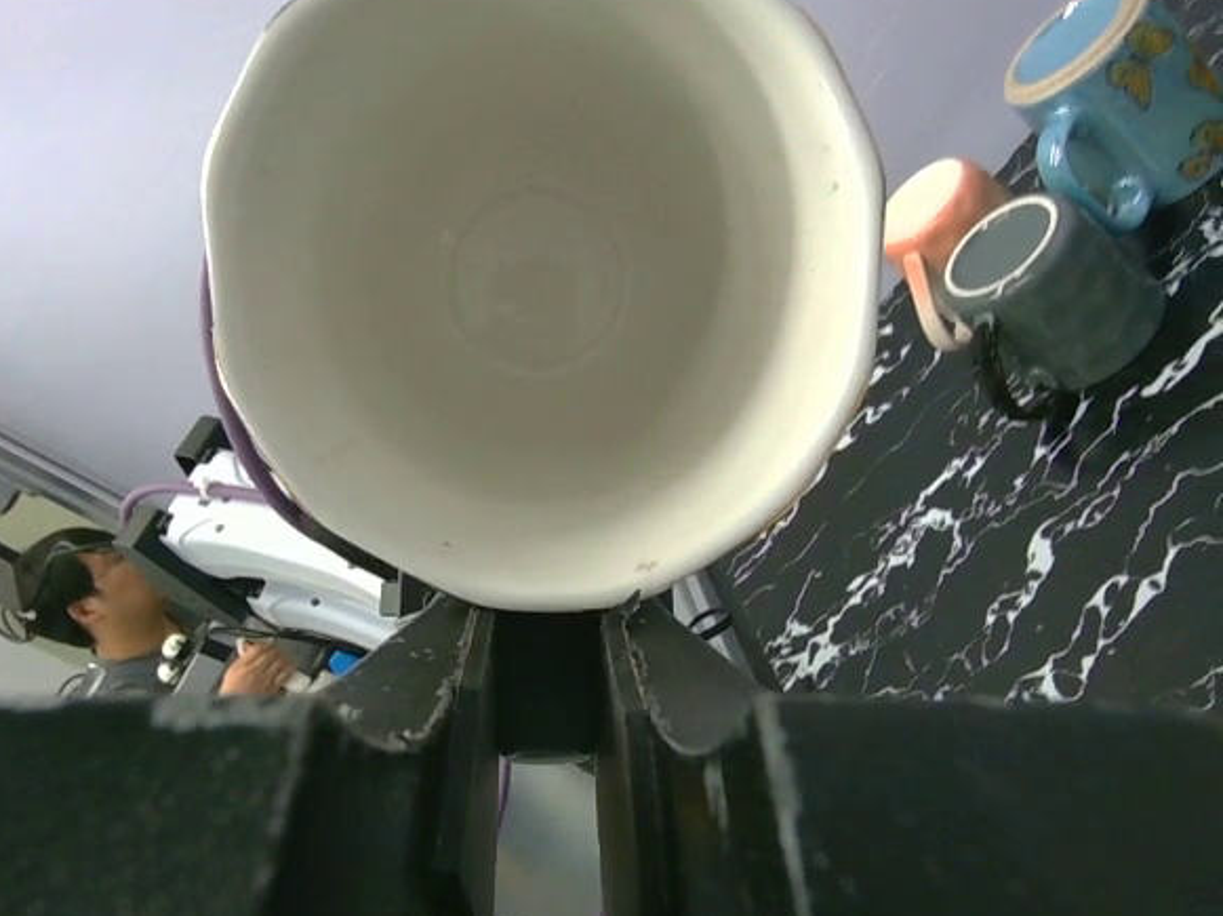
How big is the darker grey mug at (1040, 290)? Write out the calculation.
Actual size ≈ 11.5 cm
Edges: (991, 215), (1100, 380)
Apparent size = √((1100 − 991)² + (380 − 215)²) = 198 px
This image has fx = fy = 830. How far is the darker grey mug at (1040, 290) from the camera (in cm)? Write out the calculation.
Depth = focal length × actual size / apparent size = 830 × 11.5 / 198 = 48.2 cm
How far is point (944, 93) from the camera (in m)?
0.676
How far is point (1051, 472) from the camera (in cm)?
46.8
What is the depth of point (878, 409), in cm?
63.5
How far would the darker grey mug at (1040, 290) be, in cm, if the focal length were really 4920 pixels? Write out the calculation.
Depth = focal length × actual size / apparent size = 4920 × 11.5 / 198 = 285.8 cm
